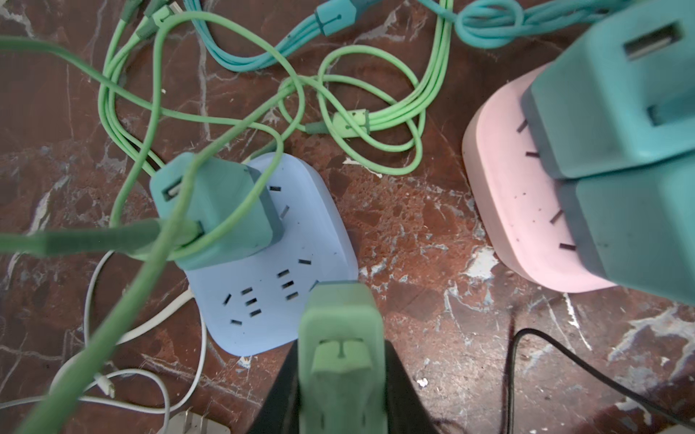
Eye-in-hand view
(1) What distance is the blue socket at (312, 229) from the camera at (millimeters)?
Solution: Approximately 134 mm.
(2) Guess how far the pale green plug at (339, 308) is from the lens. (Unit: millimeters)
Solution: Roughly 73 mm.
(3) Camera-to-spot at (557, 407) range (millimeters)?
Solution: Approximately 139 mm.
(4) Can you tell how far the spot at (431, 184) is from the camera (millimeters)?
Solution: About 151 mm from the camera.
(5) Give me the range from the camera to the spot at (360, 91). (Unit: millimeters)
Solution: The spot at (360, 91) sits about 158 mm away.
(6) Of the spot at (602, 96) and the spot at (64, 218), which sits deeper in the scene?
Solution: The spot at (64, 218) sits farther back.
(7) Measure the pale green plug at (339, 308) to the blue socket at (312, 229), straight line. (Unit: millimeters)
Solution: About 67 mm.
